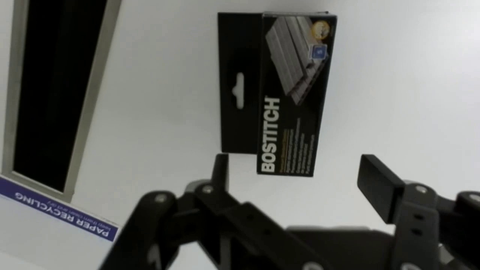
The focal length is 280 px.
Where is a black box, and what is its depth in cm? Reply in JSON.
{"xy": [297, 33], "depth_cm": 15.6}
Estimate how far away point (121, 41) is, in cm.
20.4
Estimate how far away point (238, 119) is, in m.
0.22
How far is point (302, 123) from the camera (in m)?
0.18
